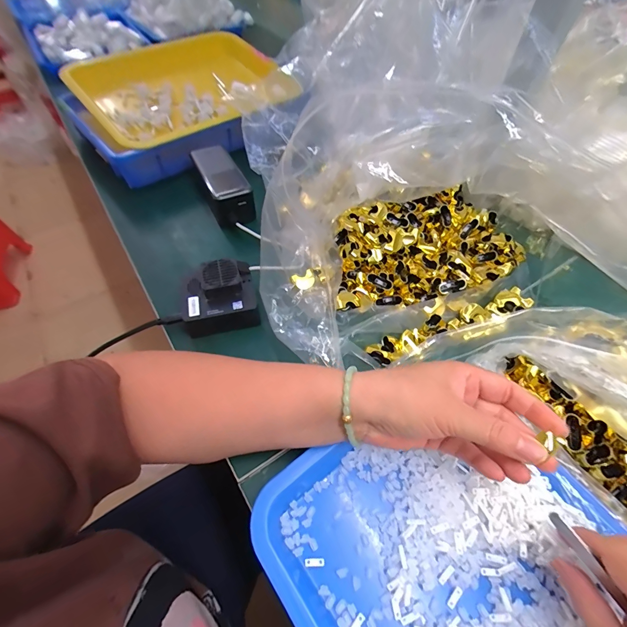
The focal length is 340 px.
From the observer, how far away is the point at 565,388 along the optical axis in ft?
0.992

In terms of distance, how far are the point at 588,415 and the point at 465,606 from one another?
0.596 ft

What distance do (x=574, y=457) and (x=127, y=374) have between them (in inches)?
14.65

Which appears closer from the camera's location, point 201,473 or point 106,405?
point 106,405

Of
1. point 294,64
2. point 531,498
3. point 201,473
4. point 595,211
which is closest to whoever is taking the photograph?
point 531,498

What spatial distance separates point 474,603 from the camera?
244 mm

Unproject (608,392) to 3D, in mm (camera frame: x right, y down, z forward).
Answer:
(251, 67, 289)

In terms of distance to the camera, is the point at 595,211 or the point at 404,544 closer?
the point at 404,544

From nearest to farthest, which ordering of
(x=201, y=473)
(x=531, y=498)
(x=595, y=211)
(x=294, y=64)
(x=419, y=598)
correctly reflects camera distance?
(x=419, y=598), (x=531, y=498), (x=595, y=211), (x=294, y=64), (x=201, y=473)

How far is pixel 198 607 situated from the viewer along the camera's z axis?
0.868 ft

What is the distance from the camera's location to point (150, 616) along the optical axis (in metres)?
0.224

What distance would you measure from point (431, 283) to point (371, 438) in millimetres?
211

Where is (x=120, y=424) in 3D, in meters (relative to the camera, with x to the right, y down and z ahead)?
(-0.145, 0.083, 0.256)

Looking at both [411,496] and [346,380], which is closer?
[346,380]

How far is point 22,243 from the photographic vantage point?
4.745ft

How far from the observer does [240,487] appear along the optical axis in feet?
0.944

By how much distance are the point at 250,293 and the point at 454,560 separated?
29.4 centimetres

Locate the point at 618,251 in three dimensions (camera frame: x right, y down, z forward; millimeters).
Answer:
(376, -77, 419)

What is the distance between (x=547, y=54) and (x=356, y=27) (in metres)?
0.218

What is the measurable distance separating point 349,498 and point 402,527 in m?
0.045

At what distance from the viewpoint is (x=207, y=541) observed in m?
0.491

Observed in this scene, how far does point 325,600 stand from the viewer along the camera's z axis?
0.792 feet

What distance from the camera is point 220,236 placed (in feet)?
1.579
